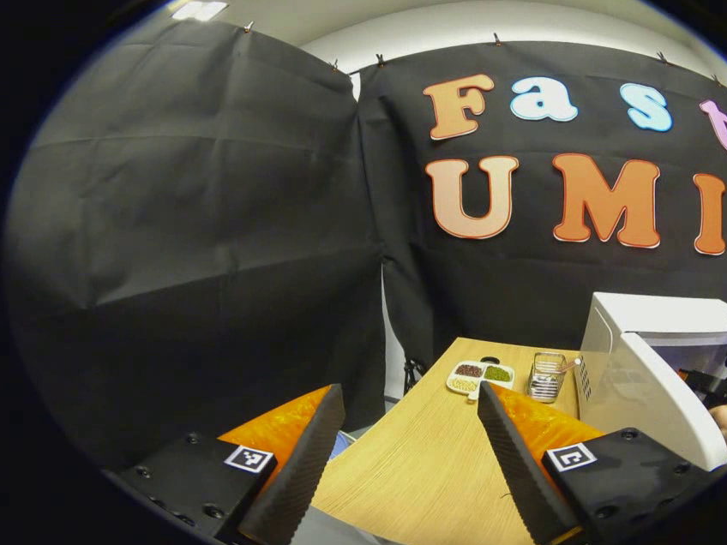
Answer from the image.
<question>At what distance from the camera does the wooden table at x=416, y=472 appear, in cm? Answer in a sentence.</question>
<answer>The wooden table at x=416, y=472 sits 32.3 cm from the camera.</answer>
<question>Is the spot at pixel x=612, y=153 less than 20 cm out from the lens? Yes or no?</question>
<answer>No</answer>
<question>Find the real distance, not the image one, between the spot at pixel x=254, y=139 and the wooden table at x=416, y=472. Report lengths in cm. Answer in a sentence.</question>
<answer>A straight line from the spot at pixel x=254, y=139 to the wooden table at x=416, y=472 would be 94.9 cm long.</answer>
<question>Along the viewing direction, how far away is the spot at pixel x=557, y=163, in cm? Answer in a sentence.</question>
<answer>The spot at pixel x=557, y=163 appears at a camera distance of 61.6 cm.</answer>
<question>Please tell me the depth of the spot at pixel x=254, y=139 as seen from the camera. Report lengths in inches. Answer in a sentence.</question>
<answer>The spot at pixel x=254, y=139 sits 26.1 in from the camera.</answer>
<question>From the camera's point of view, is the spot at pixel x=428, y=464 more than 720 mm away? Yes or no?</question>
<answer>No</answer>
